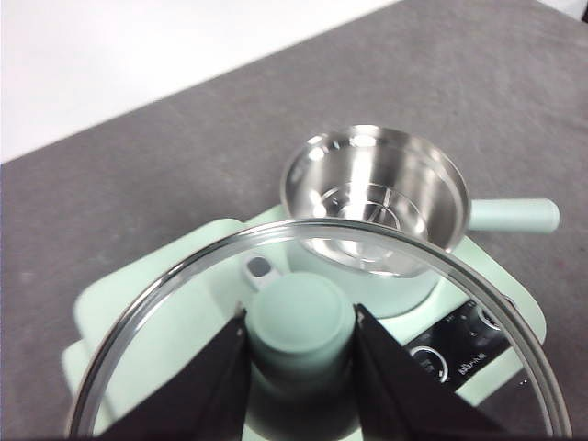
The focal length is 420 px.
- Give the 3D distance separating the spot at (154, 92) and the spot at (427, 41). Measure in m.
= 0.461
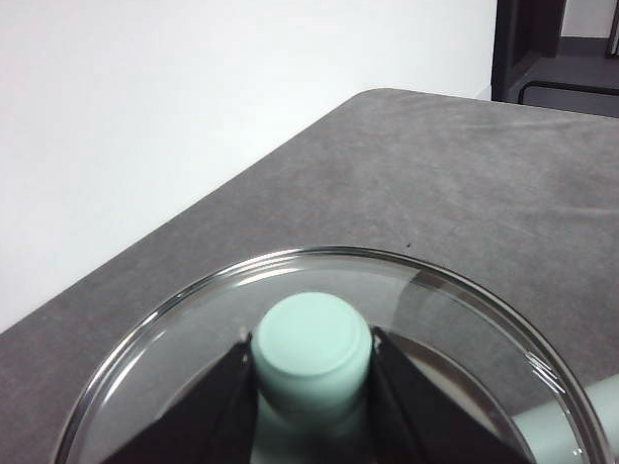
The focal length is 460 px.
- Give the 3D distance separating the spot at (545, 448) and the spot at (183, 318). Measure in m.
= 0.123
